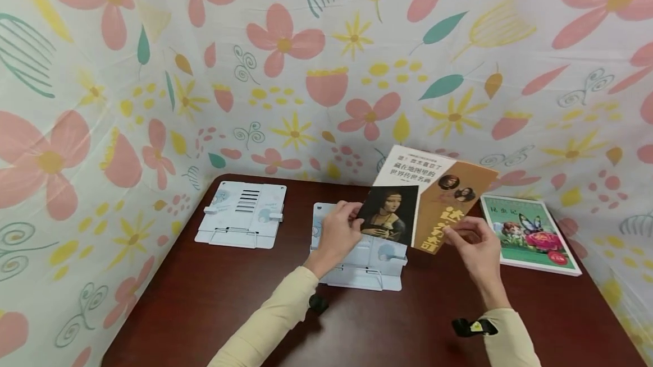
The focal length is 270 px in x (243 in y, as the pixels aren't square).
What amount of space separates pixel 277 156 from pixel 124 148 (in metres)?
0.405

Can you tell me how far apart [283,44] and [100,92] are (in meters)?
0.313

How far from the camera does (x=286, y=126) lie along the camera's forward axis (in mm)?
660

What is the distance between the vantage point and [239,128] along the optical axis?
700mm

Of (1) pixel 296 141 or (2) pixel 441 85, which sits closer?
(2) pixel 441 85

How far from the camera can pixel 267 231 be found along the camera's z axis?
0.711 m

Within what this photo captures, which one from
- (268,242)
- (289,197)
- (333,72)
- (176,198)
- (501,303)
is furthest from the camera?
(289,197)

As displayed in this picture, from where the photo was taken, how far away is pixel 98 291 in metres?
0.404

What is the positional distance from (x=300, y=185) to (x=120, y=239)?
19.72 inches

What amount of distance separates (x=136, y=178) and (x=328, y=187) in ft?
1.752

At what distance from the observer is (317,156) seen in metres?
0.740

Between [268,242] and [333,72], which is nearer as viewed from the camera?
[333,72]

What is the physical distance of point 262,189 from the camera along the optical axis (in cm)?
81.1

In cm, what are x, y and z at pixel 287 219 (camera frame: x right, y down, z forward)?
(-10.9, 11.1, 74.3)

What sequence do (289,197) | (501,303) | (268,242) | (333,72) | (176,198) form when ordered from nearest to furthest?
(501,303), (333,72), (176,198), (268,242), (289,197)

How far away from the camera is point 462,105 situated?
0.552 metres

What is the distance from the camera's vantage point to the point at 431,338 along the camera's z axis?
0.548 meters

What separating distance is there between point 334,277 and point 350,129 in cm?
38.9

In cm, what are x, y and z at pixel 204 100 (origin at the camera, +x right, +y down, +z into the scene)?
(-30.4, -23.0, 64.1)

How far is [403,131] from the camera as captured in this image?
2.134ft

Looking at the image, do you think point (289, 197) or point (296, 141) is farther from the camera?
point (289, 197)

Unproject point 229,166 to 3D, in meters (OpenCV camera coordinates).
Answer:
(-0.316, -0.060, 0.852)

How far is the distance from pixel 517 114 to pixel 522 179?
0.275 metres
